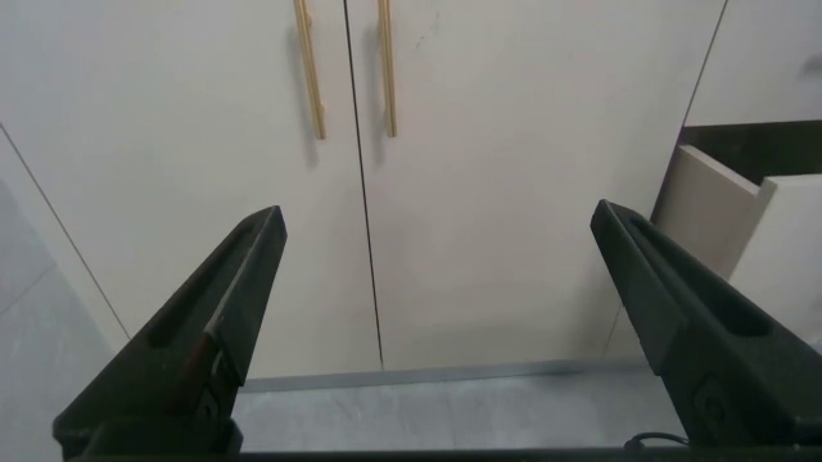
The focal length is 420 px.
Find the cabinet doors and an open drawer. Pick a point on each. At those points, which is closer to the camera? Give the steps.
Cabinet doors: at (514, 194), depth ≈ 55.5 cm
Open drawer: at (714, 205), depth ≈ 49.7 cm
Compare the depths: 49.7 < 55.5
Closer: open drawer
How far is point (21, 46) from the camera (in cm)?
41.9
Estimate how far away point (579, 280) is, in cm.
65.1
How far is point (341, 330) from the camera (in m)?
0.677
